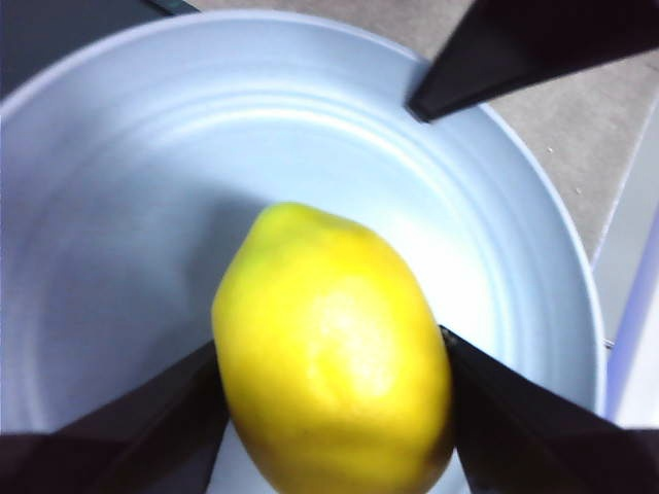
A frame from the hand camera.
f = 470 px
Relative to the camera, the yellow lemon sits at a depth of 9 cm.
